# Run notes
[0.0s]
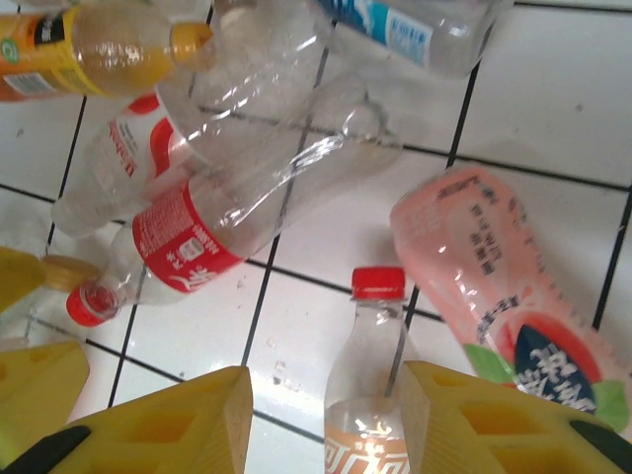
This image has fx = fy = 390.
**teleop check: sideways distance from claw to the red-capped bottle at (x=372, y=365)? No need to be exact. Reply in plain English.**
It's 32 mm to the right.

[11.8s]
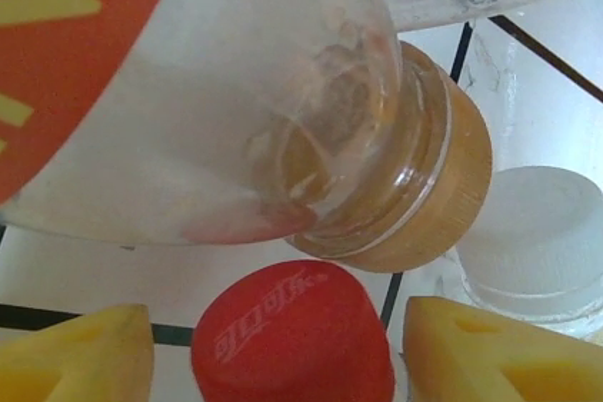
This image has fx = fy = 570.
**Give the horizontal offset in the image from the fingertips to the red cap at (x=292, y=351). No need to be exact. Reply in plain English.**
Just about 2 mm to the right.

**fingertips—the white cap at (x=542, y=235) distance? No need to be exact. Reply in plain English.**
Looks like 57 mm.

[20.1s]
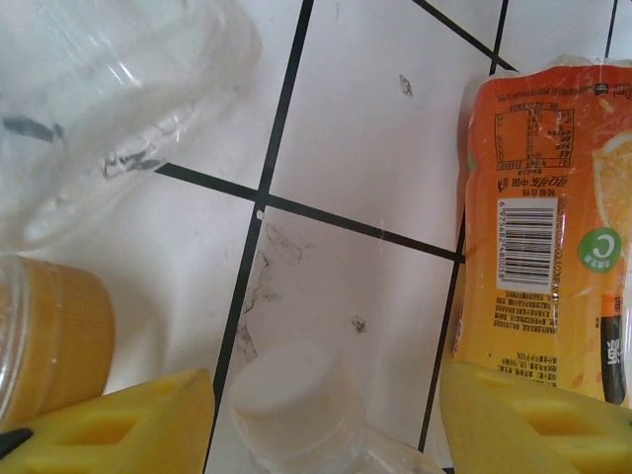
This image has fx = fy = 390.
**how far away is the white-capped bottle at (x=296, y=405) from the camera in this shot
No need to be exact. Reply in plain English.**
Maybe 132 mm.

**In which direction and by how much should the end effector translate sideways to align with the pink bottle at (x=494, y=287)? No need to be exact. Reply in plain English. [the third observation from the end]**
That's 80 mm to the right.

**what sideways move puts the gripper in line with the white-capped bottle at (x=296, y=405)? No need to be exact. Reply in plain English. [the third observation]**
Roughly 9 mm to the left.

